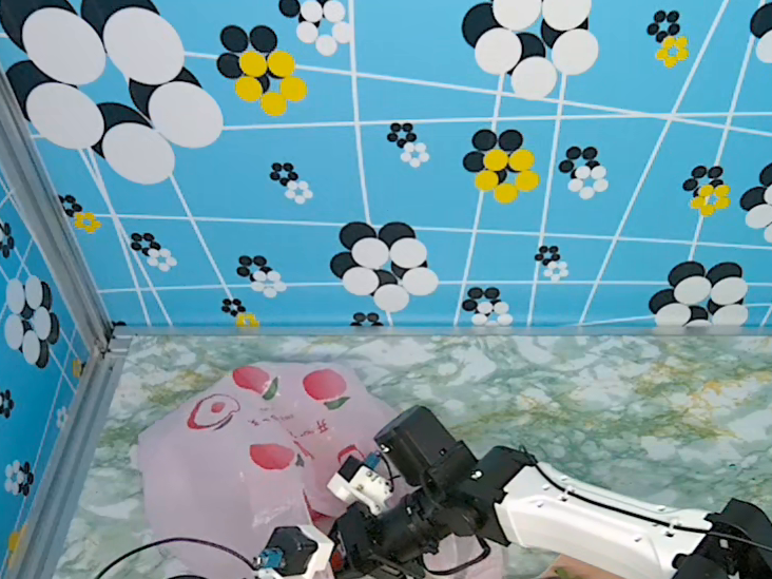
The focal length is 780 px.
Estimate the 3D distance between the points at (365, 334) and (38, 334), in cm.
47.5
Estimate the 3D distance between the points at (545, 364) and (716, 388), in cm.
25.4
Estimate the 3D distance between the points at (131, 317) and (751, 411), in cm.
97.1
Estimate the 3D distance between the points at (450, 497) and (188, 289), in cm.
69.3
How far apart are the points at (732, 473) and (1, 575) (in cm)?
98.4
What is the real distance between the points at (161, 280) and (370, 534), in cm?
64.2
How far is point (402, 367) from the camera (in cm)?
118.4
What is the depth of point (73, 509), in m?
1.039
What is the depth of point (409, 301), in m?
1.243
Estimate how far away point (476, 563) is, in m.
0.754
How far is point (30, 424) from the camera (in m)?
1.130
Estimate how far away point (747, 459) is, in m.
1.078
